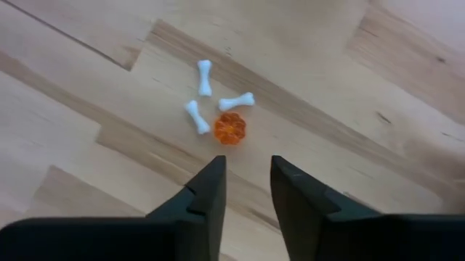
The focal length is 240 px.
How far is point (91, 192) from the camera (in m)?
0.174
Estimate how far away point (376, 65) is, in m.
0.171
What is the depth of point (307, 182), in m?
0.079
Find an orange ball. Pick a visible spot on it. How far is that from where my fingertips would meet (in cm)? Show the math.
Where the fingertips would meet: at (253, 168), depth ≈ 10.9 cm
Orange ball: at (229, 123), depth ≈ 16.8 cm
Ahead = object depth - fingertip depth = 16.8 - 10.9 = 5.9 cm
Right of the fingertips ≈ -1.1 cm
Down from the fingertips ≈ -2.2 cm
Straight-line distance = √(ahead² + right² + down²) = √(5.9² + (-1.1)² + (-2.2)²) = 6.4 cm
